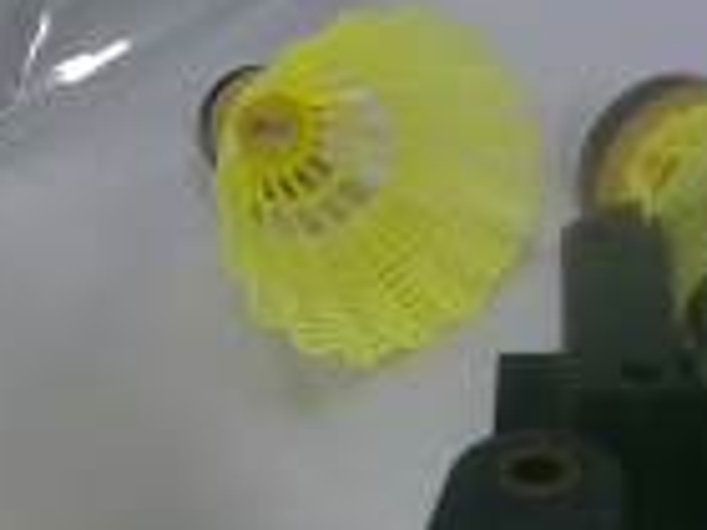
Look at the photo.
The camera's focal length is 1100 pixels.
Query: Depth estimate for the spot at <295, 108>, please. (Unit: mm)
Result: Relative to the camera, the spot at <295, 108> sits at a depth of 245 mm.
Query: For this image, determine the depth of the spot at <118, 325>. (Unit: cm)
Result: The spot at <118, 325> appears at a camera distance of 24.1 cm.
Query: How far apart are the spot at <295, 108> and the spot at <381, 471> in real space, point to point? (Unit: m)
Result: A straight line from the spot at <295, 108> to the spot at <381, 471> would be 0.087 m long.
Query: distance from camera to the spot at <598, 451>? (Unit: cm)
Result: From where the picture was taken, the spot at <598, 451> is about 7.4 cm away.
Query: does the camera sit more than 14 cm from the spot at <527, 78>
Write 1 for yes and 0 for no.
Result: 1
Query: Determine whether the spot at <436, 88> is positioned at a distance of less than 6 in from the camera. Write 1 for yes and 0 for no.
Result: 0
